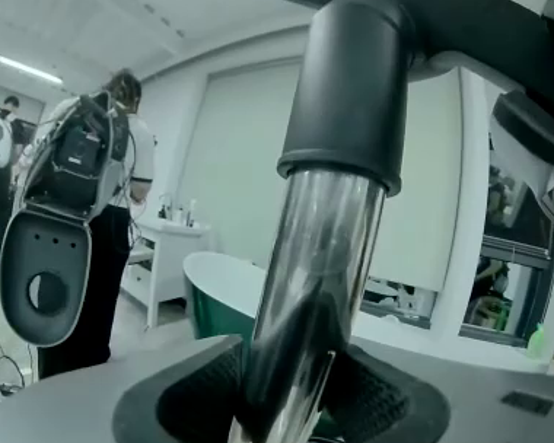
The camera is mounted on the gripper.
> Determine whether pixel 427,82 is positioned farther from the camera than pixel 235,130. Reply YES or NO.
NO
> Judging by depth only, is pixel 385,212 nearer to the viewer than pixel 184,107? Reply YES or NO.
YES
> Give me the range from the camera to pixel 462,107. Roughly is fine.
The camera is 1.2m from pixel 462,107.
> How far is pixel 137,222 from me, looking through this camera? Roughly is fine.
It's roughly 1.6m from the lens.
> If I'm looking through this camera, how far away is pixel 384,303? Roughly is fine.
Close to 1.6m.
